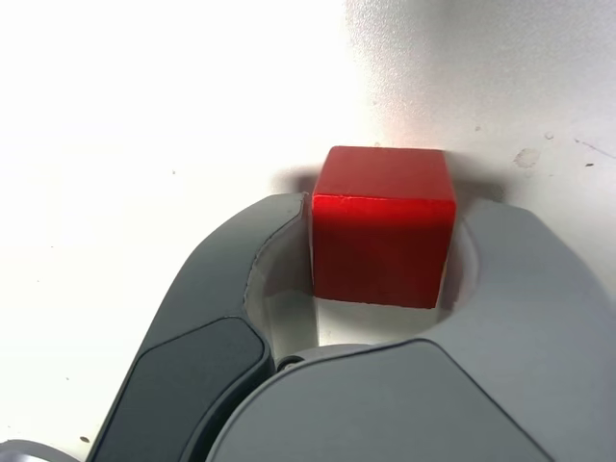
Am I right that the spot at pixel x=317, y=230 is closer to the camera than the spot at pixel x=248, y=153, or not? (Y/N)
Y
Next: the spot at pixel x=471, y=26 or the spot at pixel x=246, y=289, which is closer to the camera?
The spot at pixel x=246, y=289
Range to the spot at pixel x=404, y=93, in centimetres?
12.1 cm
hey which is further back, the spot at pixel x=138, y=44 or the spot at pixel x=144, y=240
The spot at pixel x=144, y=240
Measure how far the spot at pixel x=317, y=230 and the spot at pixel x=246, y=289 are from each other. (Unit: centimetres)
3.2 cm
